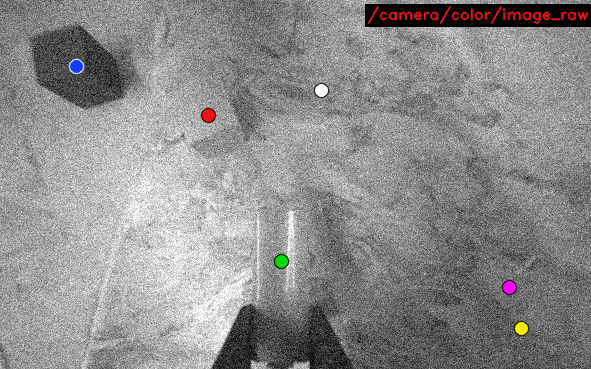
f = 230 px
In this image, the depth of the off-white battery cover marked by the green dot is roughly 8.7 centimetres.
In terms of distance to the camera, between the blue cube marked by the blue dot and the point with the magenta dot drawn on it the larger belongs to the point with the magenta dot drawn on it.
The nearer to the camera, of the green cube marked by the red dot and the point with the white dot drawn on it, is the green cube marked by the red dot.
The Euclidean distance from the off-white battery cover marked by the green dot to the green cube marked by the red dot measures 8.5 centimetres.
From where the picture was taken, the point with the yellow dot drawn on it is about 14.7 centimetres away.
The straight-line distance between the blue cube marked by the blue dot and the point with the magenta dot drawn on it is 28.8 centimetres.
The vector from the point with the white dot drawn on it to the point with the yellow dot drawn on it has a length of 18.7 centimetres.
